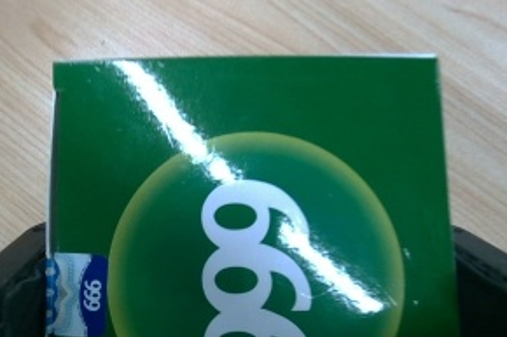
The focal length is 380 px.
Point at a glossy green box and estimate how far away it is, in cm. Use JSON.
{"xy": [250, 182], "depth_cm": 7.4}
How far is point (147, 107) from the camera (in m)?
0.075
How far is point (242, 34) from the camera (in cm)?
15.4
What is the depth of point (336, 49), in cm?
15.3
